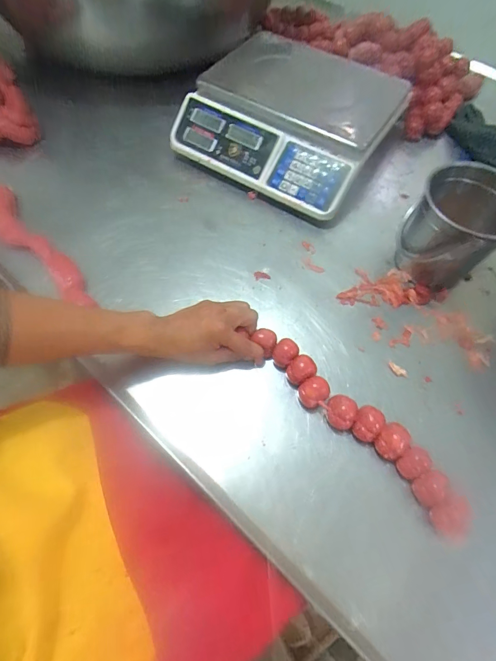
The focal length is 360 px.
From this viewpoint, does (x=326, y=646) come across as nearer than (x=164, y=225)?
No

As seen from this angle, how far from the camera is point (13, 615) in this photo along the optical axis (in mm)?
320

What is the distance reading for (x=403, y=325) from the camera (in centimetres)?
51.8

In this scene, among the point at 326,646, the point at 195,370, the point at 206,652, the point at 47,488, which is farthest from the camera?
the point at 326,646

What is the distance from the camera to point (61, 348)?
0.384 metres

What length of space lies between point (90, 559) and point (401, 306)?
50.1 centimetres

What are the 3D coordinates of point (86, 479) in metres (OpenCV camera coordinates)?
(-0.188, 0.175, 0.421)

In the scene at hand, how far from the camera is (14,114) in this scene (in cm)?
64.9

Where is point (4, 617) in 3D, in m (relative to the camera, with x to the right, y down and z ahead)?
(-0.214, 0.252, 0.317)

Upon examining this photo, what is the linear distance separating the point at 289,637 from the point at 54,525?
2.892 ft

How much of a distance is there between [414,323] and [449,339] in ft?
0.166

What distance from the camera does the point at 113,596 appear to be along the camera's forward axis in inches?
13.95

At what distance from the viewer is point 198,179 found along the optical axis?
63.4 centimetres

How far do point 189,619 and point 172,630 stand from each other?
0.062 feet

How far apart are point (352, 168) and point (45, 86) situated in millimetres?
754

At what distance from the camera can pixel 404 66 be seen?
69.6 centimetres

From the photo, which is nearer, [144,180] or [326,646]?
[144,180]

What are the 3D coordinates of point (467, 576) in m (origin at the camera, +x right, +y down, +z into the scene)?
(0.251, 0.281, 0.412)

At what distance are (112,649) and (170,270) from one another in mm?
459

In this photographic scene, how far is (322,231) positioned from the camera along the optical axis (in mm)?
599

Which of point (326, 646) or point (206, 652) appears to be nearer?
point (206, 652)

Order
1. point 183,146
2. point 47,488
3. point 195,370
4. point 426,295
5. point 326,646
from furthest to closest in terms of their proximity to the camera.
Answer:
point 326,646 > point 183,146 > point 426,295 > point 195,370 > point 47,488

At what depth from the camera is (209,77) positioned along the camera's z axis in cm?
66.0
